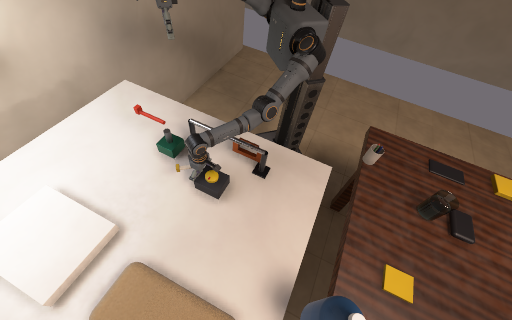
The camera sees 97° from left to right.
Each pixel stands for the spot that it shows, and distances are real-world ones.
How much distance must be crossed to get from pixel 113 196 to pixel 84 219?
13.4 centimetres

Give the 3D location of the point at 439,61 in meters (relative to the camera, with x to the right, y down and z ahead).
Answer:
(2.737, -1.469, 3.382)

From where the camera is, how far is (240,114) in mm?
2391

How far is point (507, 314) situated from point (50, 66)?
2.244 m

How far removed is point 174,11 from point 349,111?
2002 millimetres

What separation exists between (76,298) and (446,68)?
15.490 ft

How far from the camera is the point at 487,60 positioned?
3.142 meters

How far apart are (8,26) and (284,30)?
1.198 metres

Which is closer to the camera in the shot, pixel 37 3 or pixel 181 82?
pixel 37 3

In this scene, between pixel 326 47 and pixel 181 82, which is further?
pixel 181 82

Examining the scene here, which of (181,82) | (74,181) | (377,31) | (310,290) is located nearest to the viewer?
(74,181)

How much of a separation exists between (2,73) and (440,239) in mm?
2044

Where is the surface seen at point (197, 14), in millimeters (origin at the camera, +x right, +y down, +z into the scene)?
(-530, -1319, 2055)

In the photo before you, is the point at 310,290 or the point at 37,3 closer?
the point at 37,3

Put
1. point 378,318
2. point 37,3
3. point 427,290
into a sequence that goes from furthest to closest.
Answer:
point 37,3
point 427,290
point 378,318

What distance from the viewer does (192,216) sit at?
3.042 ft

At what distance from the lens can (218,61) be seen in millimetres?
2735

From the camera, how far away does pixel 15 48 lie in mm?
1033

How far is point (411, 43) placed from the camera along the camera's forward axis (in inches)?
132.81

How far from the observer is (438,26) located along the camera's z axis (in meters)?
3.111

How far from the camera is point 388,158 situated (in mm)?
1176

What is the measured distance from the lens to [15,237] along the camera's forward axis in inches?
30.46

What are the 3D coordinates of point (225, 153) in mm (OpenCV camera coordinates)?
(-153, -33, 1136)
